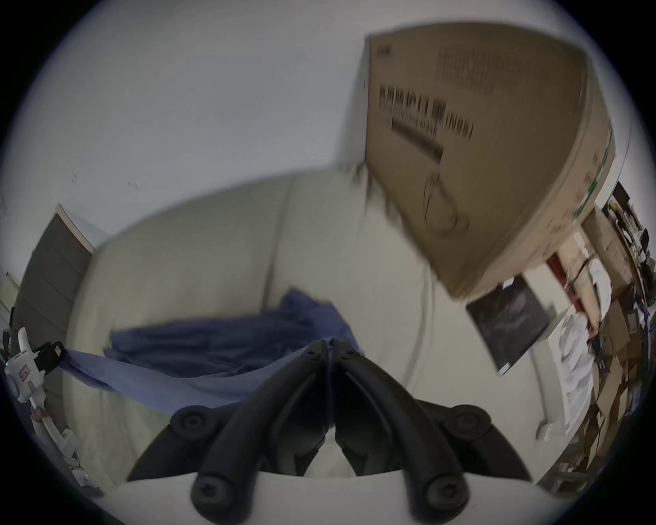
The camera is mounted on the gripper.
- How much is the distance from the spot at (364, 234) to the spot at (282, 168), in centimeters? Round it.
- ~42 cm.
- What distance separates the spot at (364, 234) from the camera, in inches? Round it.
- ~17 in.
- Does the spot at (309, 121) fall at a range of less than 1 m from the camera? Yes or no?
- Yes.
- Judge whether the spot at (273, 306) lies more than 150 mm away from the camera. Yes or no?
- Yes.
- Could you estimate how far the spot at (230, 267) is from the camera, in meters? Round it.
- ~0.40 m.
